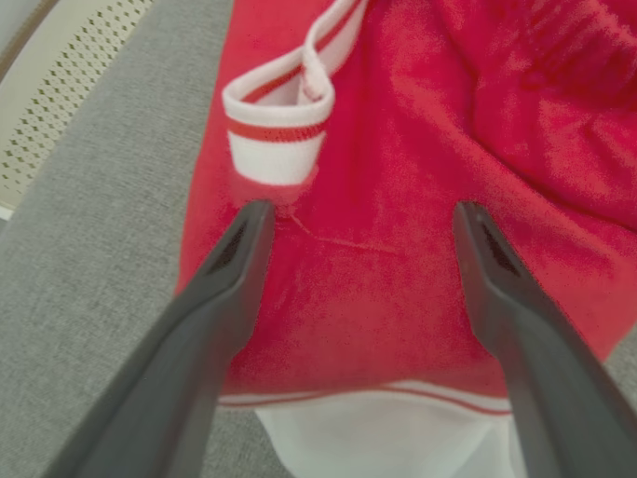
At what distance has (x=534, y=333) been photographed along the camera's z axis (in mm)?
76

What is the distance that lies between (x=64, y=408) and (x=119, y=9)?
504 mm

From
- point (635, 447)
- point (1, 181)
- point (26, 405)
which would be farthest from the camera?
point (1, 181)

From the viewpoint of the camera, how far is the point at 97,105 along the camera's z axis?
0.625ft

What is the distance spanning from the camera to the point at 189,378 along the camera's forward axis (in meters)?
0.073

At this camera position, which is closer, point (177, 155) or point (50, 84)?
point (177, 155)

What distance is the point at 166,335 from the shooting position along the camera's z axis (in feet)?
0.254

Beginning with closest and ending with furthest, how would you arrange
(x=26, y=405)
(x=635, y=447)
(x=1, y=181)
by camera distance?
(x=635, y=447), (x=26, y=405), (x=1, y=181)

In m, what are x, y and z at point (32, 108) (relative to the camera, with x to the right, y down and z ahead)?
(-0.308, -0.141, 0.495)

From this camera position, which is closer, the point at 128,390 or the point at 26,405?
the point at 128,390

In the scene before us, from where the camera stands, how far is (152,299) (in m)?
0.162

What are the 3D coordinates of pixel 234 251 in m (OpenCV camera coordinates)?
(-0.017, 0.002, 0.095)

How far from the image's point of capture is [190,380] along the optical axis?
7.3 centimetres

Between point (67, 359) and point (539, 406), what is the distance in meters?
0.155

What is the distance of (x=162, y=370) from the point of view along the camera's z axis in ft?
0.237

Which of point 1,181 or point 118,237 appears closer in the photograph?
point 118,237

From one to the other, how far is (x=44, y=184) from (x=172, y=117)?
0.193 ft

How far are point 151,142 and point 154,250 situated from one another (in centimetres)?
4.4

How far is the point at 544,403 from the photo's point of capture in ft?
0.224

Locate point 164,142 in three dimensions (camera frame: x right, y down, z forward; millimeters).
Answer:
(-59, -37, 176)

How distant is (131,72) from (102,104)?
1.8 centimetres

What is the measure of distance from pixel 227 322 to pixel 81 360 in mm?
107

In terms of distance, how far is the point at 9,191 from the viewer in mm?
504
